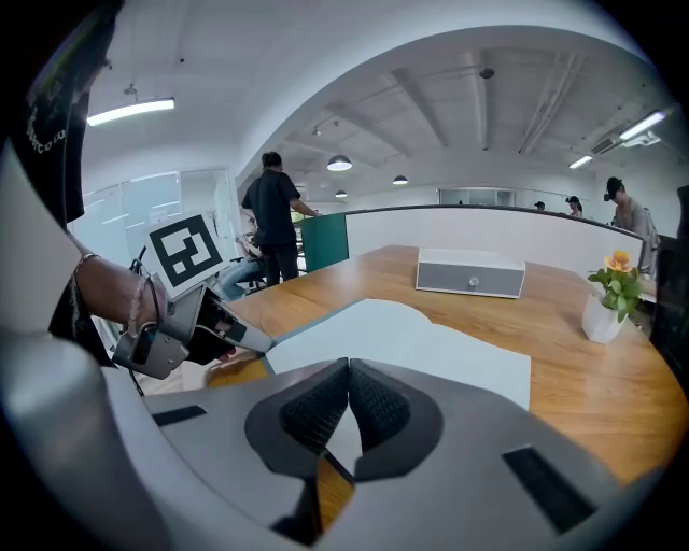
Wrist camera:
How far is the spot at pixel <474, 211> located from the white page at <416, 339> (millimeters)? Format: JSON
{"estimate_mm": 778}
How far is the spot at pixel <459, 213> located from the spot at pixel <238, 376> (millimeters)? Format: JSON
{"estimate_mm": 969}
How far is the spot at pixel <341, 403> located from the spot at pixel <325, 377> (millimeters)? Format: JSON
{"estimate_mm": 28}
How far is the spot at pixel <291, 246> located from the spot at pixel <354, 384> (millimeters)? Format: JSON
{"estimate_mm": 1540}
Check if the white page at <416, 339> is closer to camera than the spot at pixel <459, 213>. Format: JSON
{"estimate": true}
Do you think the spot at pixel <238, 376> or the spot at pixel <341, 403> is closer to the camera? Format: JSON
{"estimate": "spot at pixel <341, 403>"}
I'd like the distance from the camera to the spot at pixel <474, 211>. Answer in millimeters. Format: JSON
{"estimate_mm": 635}
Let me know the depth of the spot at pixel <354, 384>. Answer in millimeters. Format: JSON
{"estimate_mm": 91}
